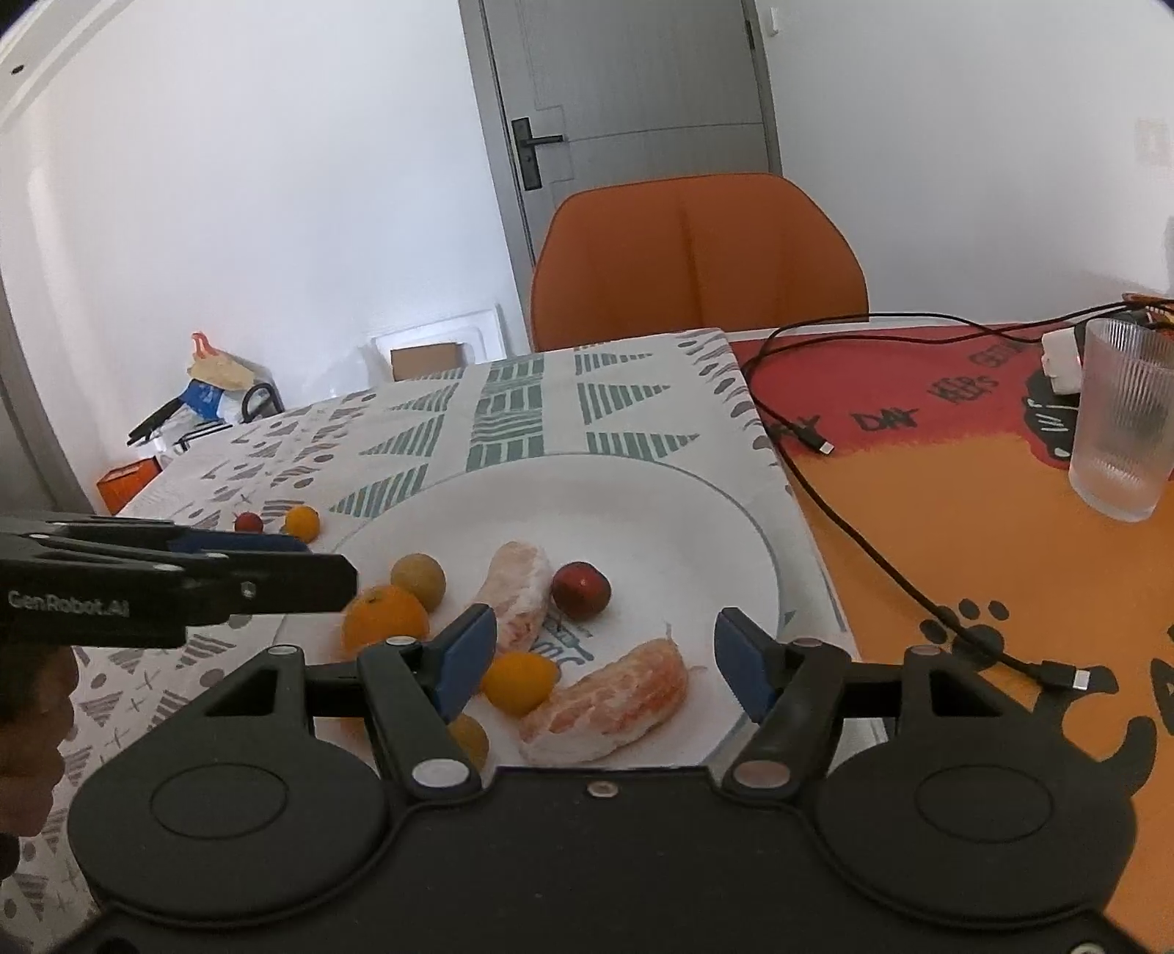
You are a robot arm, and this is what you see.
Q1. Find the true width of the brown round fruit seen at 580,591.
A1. 2.5 cm

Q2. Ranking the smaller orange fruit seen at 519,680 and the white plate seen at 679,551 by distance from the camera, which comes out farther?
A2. the white plate

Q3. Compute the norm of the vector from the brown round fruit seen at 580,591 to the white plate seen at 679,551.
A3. 4.7 cm

